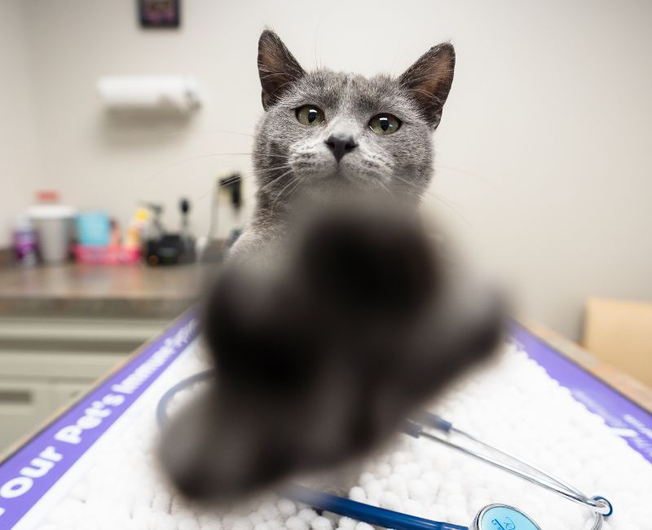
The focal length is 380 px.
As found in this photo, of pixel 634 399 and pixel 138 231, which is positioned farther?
pixel 138 231

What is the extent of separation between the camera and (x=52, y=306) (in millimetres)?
895

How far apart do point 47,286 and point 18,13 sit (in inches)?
27.7

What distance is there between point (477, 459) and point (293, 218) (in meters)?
0.35

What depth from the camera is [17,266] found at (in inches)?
48.8

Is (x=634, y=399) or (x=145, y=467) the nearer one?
(x=145, y=467)

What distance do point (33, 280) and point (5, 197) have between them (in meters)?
0.41

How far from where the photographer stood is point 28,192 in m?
1.27

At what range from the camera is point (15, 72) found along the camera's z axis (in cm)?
113

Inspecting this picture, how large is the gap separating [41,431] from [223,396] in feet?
1.22

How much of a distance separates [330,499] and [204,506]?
0.41ft

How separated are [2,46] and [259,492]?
1.48 m

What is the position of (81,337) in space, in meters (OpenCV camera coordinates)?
(-0.60, 0.18, 0.94)

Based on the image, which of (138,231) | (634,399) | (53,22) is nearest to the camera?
(634,399)

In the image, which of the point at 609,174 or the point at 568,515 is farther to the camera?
the point at 609,174

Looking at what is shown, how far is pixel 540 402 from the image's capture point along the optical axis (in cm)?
55

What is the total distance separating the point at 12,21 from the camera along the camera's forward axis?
103cm

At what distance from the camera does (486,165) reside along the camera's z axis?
1.42ft

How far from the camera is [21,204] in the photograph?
1.28 meters

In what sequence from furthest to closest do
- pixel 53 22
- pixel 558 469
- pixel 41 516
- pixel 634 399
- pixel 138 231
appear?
pixel 138 231, pixel 53 22, pixel 634 399, pixel 558 469, pixel 41 516

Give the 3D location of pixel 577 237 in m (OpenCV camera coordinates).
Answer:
(0.30, -0.03, 0.46)

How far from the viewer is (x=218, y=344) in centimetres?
20

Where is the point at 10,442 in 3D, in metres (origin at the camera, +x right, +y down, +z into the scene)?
(-0.83, 0.47, 1.01)
